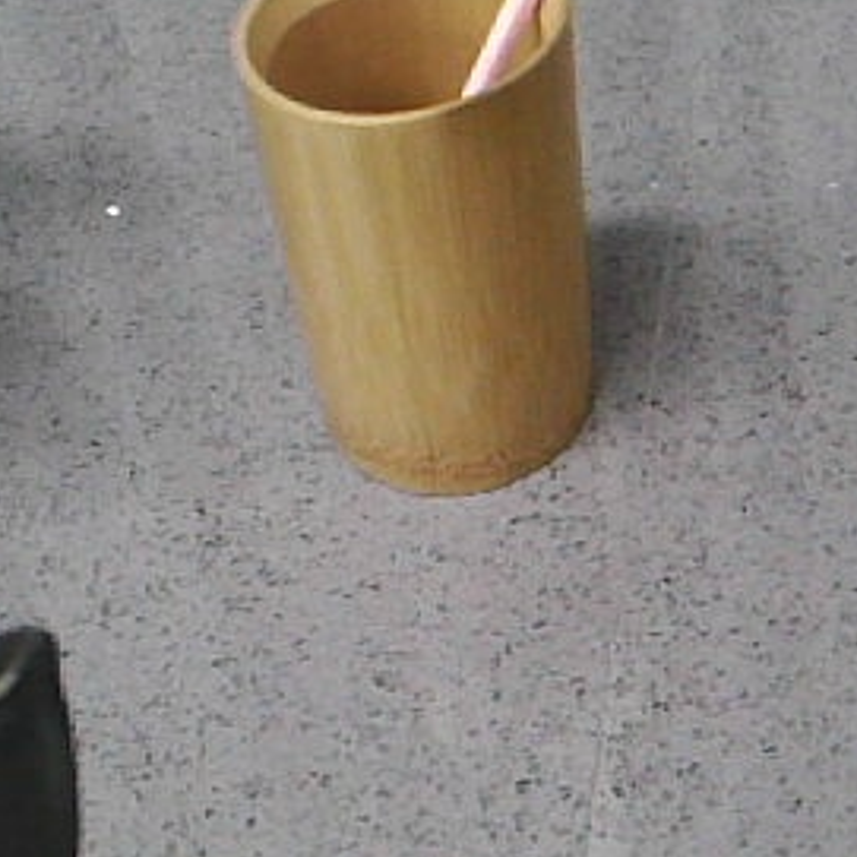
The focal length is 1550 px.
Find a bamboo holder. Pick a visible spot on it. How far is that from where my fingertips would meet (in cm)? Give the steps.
Where the fingertips would meet: pixel (571, 728), depth ≈ 11.7 cm
Bamboo holder: pixel (425, 203), depth ≈ 34.7 cm
Ahead = object depth - fingertip depth = 34.7 - 11.7 = 23.0 cm
Right of the fingertips ≈ -2.7 cm
Down from the fingertips ≈ -5.4 cm
Straight-line distance = √(ahead² + right² + down²) = √(23.0² + (-2.7)² + (-5.4)²) = 23.8 cm
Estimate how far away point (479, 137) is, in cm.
34.2
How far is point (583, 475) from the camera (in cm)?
42.6
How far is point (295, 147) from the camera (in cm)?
34.6
